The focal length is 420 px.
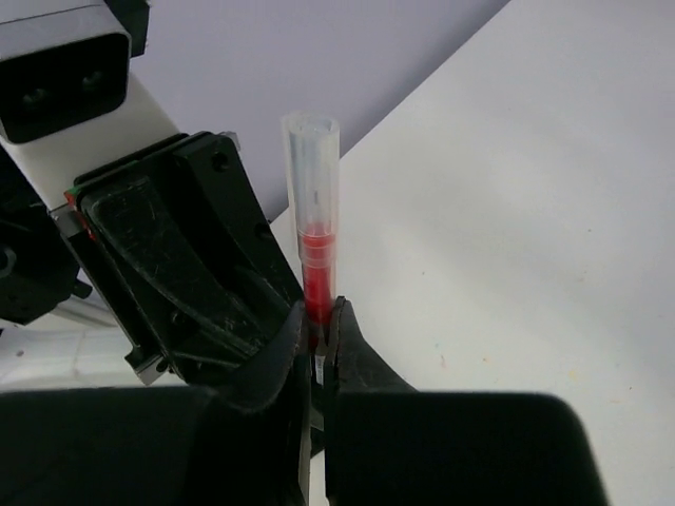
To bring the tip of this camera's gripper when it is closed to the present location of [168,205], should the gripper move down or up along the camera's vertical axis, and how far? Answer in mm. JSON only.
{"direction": "up", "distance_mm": 39}

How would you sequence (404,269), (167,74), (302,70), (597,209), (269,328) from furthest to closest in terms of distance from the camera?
(302,70) → (167,74) → (404,269) → (597,209) → (269,328)

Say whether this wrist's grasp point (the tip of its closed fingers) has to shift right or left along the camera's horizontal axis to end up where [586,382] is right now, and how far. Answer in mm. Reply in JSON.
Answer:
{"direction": "right", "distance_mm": 195}

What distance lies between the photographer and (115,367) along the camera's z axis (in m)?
0.38

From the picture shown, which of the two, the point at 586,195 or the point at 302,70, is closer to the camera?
the point at 586,195

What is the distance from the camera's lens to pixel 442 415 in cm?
3.2

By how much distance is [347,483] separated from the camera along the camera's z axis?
2.9 centimetres

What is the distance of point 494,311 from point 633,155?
0.613 ft

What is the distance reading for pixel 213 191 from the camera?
16.4 cm

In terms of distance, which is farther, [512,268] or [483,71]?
[483,71]

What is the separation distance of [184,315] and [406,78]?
21.68 inches

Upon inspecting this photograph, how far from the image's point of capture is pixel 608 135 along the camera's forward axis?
0.39m

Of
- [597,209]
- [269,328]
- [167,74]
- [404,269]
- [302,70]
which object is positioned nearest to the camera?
[269,328]

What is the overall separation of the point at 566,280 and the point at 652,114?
0.18m

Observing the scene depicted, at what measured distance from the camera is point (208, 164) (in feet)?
0.54

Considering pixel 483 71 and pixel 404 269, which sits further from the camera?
pixel 483 71

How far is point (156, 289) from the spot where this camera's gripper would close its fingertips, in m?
0.06

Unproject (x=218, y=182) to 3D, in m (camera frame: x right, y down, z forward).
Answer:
(-0.048, -0.029, 0.166)

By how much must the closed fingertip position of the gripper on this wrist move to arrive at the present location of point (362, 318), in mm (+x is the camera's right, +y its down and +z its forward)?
(31, 52, 323)

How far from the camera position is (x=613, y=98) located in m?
0.41

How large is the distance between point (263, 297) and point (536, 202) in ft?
1.09

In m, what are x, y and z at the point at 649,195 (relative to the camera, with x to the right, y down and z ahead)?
(0.261, -0.051, 0.348)

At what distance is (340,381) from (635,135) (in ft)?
1.39

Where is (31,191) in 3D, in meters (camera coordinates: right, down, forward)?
(-0.146, -0.031, 0.194)

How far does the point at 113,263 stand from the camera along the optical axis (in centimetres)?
14.8

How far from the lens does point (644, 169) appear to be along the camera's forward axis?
0.36m

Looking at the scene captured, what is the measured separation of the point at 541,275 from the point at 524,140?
6.34 inches
